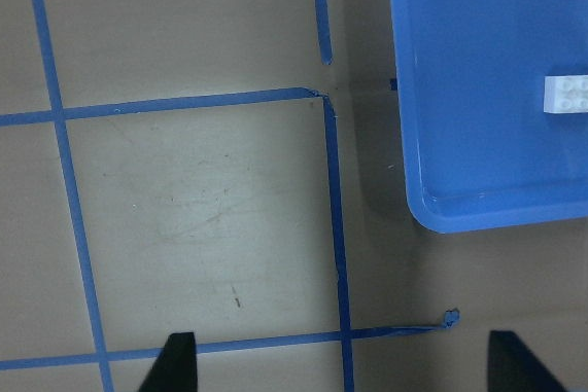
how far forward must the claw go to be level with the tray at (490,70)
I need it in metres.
0.279 m.

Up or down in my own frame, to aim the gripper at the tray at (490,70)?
Up.

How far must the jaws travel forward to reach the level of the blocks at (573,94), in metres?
0.261 m.

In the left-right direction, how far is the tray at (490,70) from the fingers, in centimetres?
14.8 cm right.

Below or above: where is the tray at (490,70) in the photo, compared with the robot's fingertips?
Above.

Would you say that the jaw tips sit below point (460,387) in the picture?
No.

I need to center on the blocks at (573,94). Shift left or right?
Right.

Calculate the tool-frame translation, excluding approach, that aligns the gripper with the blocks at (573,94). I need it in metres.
0.213 m right and 0.090 m up.

